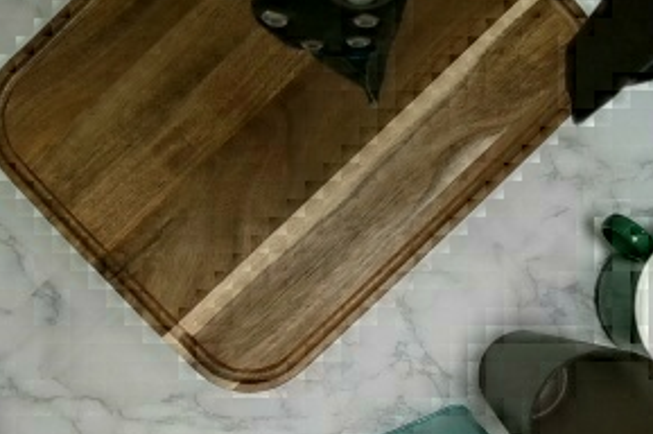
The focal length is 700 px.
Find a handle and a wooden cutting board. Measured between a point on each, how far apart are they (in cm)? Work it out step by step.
Handle: pixel (627, 236), depth ≈ 47.8 cm
Wooden cutting board: pixel (249, 195), depth ≈ 51.8 cm
Difference in the image plane ≈ 26.5 cm
Depth difference = 51.8 - 47.8 = 4.0 cm
Total distance = √(difference in the image plane² + depth difference²) = √(26.5² + 4.0²) = 26.8 cm
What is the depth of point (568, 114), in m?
0.529
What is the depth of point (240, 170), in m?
0.518
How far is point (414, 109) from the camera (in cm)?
52.2
